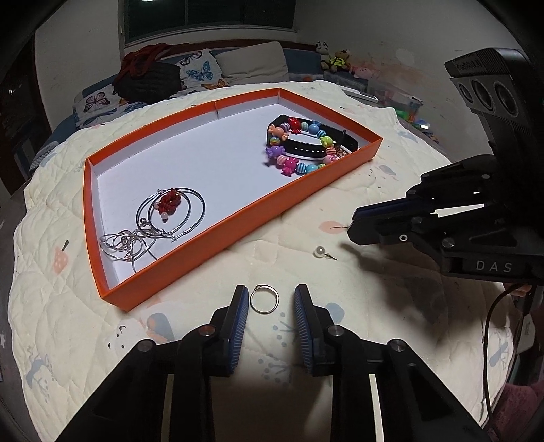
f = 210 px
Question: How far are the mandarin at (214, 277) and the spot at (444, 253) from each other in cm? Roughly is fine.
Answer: There isn't a mandarin in this view.

Question: Point to a pearl stud, then give the depth in cm.
Answer: (321, 252), 14 cm

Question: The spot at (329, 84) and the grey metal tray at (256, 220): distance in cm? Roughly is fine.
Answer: I can't see the grey metal tray here.

Question: Point to the orange tray, then give the depth in cm.
Answer: (235, 224), 13 cm

